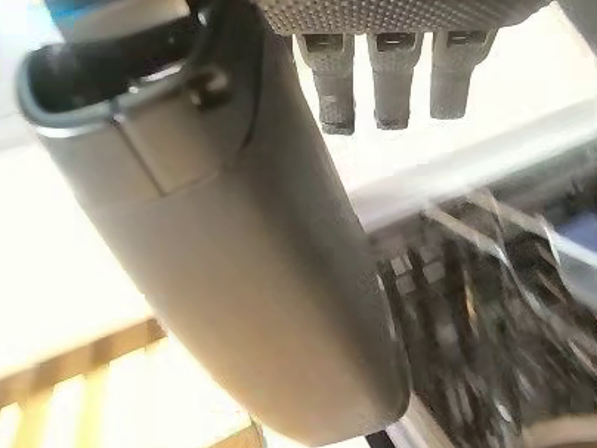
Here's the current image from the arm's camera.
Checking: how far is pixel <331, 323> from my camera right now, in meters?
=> 0.074 m.
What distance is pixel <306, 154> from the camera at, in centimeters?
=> 6.5 cm.
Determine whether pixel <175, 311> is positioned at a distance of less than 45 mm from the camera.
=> No.
